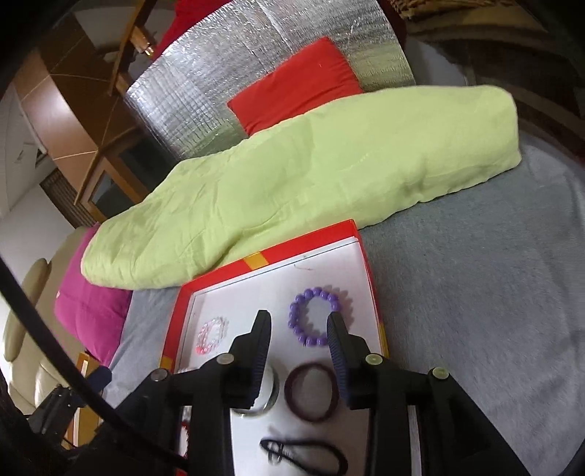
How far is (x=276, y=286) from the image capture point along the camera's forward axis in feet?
0.821

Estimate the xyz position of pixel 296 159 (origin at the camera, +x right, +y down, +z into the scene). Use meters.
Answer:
(0.000, -0.132, 0.284)

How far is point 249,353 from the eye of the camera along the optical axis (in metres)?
0.086

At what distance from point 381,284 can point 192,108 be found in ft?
2.934

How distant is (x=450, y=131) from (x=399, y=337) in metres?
0.207

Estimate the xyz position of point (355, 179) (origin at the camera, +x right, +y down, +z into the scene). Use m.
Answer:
(0.063, -0.083, 0.225)

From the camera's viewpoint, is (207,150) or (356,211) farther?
(207,150)

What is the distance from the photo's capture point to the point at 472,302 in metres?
0.139

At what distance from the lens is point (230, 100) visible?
639 millimetres

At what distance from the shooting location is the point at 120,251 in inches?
13.98

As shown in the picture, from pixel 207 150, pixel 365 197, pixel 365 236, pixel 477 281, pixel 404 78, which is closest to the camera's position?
pixel 477 281

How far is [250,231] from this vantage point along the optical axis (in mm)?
280

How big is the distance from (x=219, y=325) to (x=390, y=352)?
19.9 centimetres

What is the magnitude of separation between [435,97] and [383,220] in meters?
0.173

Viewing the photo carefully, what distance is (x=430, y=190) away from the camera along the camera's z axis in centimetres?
20.7

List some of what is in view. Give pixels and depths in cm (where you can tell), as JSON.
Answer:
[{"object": "green blanket", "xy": [311, 172], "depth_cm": 27.2}, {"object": "purple bead bracelet", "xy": [317, 317]}]

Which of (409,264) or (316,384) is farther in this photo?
(409,264)

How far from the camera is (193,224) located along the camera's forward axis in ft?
0.983
